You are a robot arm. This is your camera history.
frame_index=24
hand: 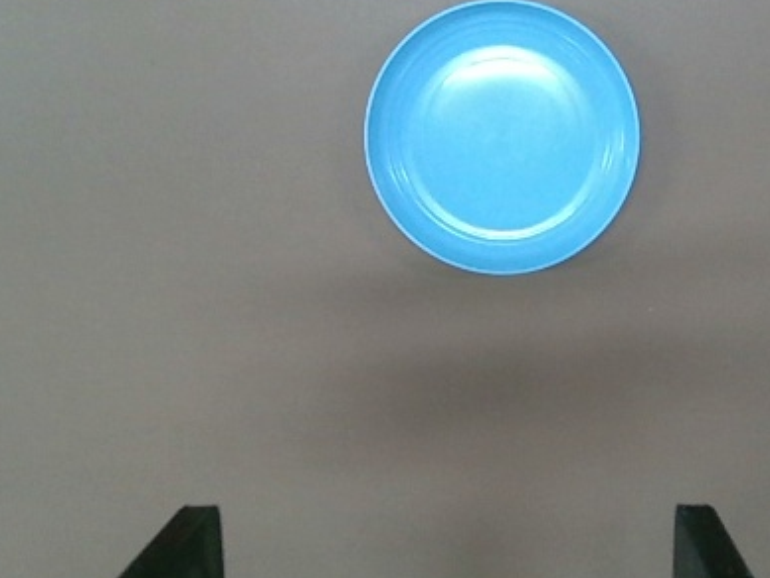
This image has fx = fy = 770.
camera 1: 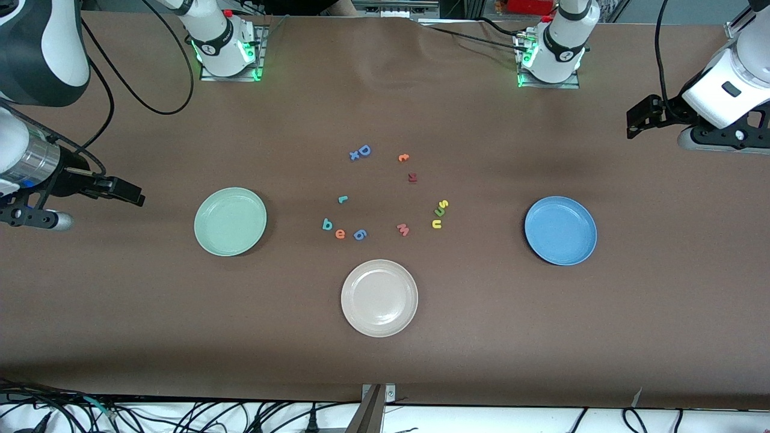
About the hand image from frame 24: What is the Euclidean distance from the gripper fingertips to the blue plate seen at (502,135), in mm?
about 427 mm
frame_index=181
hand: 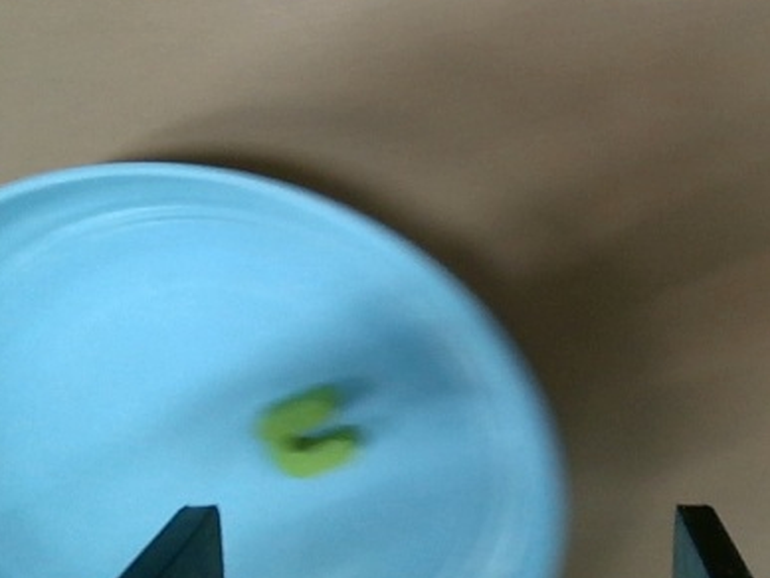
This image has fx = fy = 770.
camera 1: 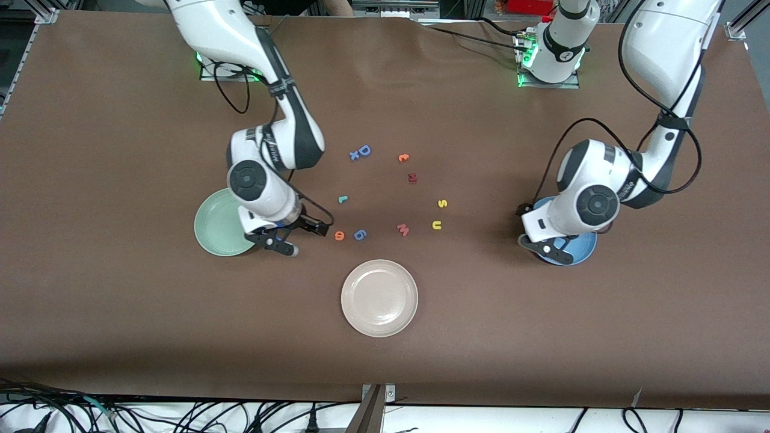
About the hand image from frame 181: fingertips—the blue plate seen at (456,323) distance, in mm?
about 51 mm
